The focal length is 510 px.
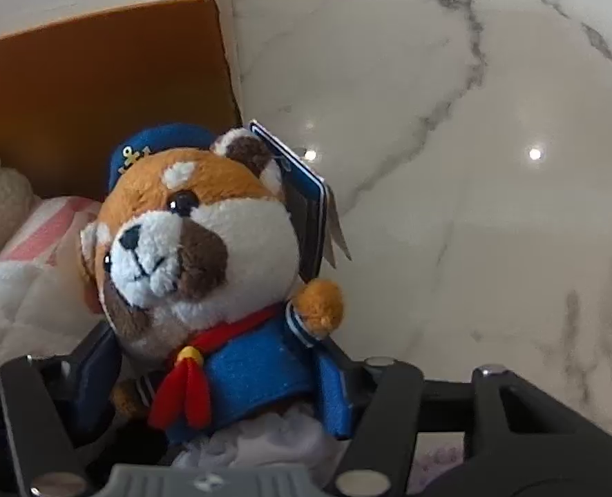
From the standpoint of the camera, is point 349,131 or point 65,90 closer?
point 65,90

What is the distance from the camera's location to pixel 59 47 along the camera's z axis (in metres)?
0.15

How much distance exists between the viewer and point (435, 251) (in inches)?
9.35

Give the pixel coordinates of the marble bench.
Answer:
[463,108]

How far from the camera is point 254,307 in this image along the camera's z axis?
119mm

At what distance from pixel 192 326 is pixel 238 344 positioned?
1.1cm

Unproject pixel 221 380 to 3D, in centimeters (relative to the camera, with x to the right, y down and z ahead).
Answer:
(-1.8, 2.9, 11.1)

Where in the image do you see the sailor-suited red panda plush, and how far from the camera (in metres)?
(201,273), 0.111 metres

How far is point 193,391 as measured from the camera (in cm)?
10.8

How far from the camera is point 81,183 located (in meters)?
0.21

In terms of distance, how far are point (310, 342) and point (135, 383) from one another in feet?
0.15

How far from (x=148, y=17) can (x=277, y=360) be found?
0.11 m

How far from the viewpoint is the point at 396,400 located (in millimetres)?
85

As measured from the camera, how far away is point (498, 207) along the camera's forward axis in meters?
0.25

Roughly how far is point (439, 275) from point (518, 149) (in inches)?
3.71

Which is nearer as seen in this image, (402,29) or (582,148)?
(582,148)

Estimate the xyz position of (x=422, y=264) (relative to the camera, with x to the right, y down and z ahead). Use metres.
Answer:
(0.054, 0.007, 0.234)

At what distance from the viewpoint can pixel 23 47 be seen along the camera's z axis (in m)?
0.15
